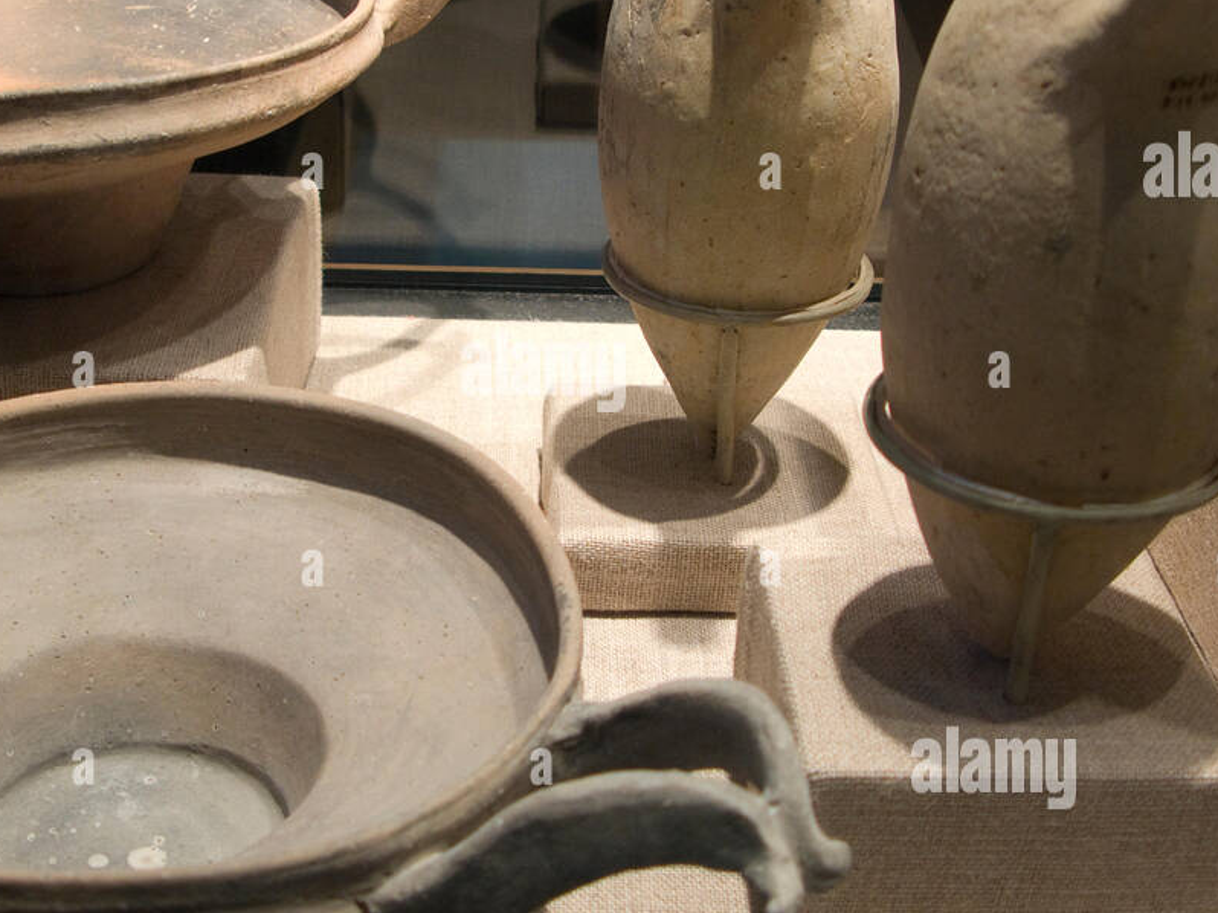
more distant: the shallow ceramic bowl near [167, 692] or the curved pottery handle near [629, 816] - the shallow ceramic bowl
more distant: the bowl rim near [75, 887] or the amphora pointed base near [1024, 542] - the amphora pointed base
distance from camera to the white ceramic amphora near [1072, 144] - 612 millimetres
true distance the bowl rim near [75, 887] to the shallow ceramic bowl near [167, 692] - 142 millimetres
